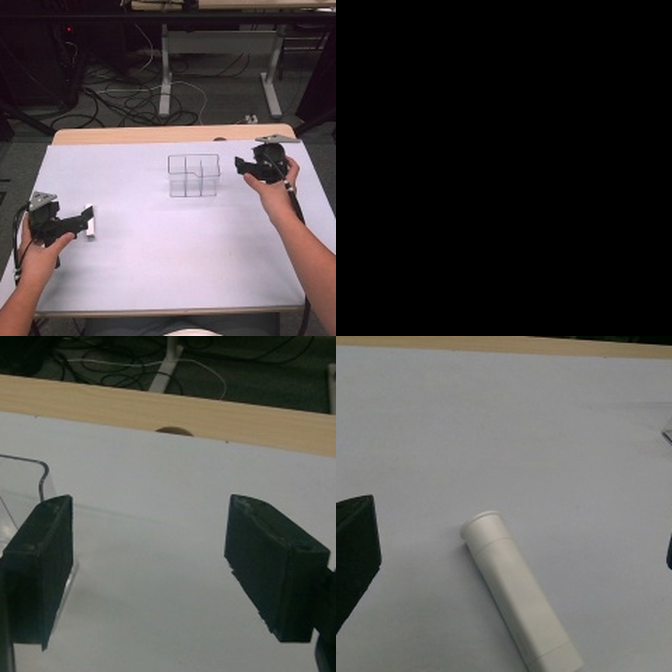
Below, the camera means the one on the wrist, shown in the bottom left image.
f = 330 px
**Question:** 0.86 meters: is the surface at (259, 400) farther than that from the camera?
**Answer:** Yes.

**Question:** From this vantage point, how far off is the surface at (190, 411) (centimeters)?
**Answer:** Roughly 39.1 centimeters.

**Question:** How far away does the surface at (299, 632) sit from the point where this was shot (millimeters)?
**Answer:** Roughly 80 millimeters.

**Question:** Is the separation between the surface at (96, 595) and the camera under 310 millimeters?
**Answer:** Yes.

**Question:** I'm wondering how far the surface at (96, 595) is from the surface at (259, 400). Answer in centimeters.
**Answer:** Roughly 137.9 centimeters.

